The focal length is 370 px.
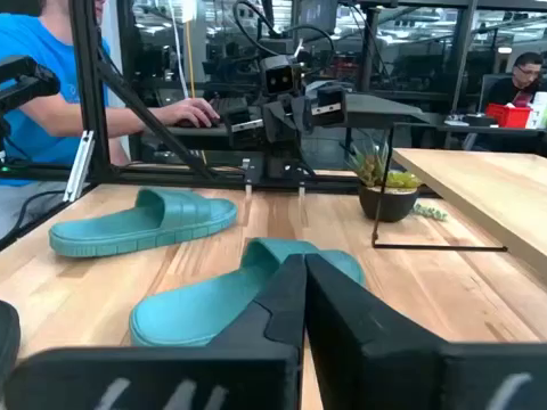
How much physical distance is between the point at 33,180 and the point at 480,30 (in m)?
3.854

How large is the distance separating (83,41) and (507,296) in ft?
2.533

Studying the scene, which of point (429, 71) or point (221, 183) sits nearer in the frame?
point (221, 183)

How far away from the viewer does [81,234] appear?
1.515ft

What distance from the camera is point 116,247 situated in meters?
0.470

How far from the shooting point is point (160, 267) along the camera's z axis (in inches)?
18.18

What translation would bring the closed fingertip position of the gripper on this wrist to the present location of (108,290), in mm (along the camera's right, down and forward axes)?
(-193, 77, 298)

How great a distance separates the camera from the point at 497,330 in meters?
0.373

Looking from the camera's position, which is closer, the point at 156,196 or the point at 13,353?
the point at 13,353

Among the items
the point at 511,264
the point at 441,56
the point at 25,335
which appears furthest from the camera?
the point at 441,56

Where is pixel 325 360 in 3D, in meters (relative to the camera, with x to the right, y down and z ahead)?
(0.011, 0.034, 0.080)

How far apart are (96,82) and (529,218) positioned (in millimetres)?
708

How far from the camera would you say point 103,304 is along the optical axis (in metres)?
0.386

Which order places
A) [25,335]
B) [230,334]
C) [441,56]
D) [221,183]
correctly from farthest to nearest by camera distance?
[441,56]
[221,183]
[25,335]
[230,334]

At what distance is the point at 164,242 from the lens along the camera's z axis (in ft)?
1.670

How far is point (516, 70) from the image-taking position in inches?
97.26

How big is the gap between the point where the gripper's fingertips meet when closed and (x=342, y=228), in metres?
0.496

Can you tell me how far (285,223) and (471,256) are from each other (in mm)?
277

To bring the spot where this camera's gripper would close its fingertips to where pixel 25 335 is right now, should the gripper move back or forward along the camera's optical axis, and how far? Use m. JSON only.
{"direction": "forward", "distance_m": 0.228}

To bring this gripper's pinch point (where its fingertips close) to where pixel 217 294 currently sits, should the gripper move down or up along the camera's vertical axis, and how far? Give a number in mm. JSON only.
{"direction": "down", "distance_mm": 69}

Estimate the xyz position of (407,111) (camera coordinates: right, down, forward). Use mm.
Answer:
(386, -271, 1063)

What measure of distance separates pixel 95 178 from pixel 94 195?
0.078 m

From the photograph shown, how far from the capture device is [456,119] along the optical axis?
241.8 cm

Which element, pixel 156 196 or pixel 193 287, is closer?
pixel 193 287

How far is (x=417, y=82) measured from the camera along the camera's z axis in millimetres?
3461

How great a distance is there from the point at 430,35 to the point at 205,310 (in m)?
3.728

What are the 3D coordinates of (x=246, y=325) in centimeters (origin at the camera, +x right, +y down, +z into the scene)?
(-0.5, 2.1, 6.4)
